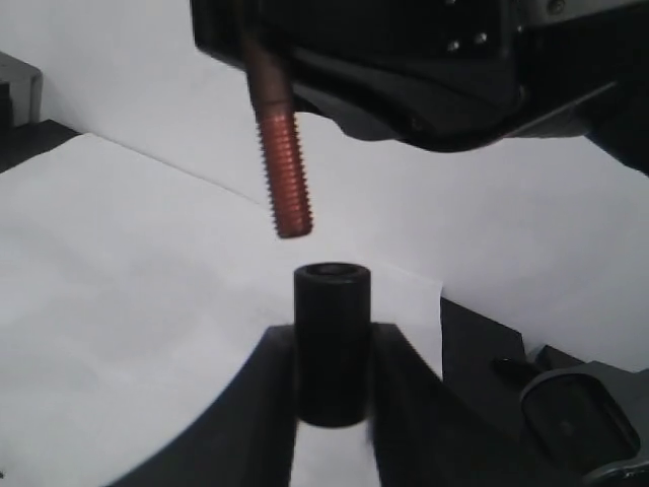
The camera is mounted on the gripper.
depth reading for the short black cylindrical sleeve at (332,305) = 4.1 inches.
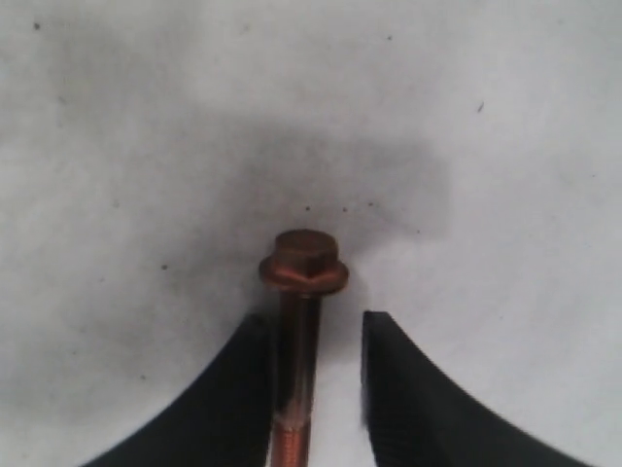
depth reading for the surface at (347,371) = 5.6 inches.
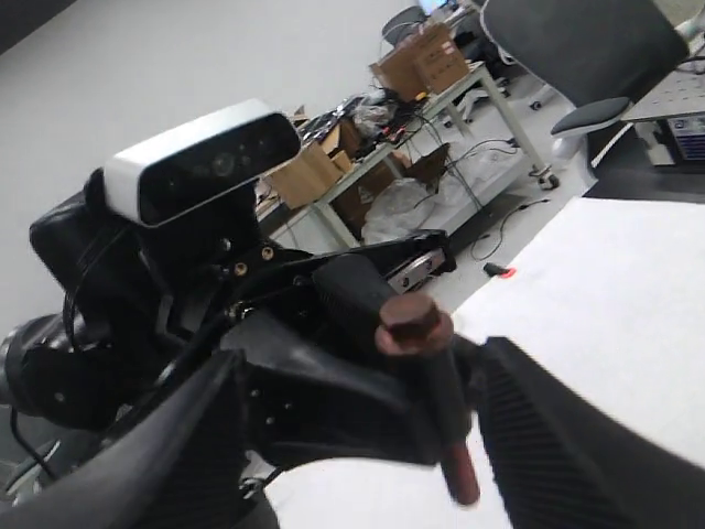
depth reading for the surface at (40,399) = 8.3 inches.
